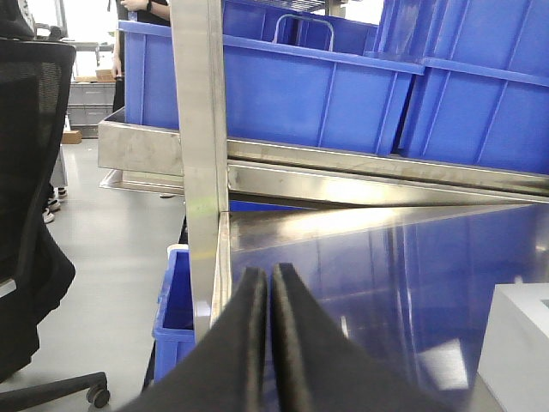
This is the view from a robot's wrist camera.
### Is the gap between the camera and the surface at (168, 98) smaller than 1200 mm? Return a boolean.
true

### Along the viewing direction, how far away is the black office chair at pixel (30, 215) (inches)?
about 35.0 in

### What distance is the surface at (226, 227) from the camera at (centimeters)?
about 57.1 cm

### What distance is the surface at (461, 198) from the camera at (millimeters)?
about 662 mm

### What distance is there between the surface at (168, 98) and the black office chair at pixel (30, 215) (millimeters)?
about 459 mm

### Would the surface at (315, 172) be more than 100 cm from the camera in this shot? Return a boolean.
false

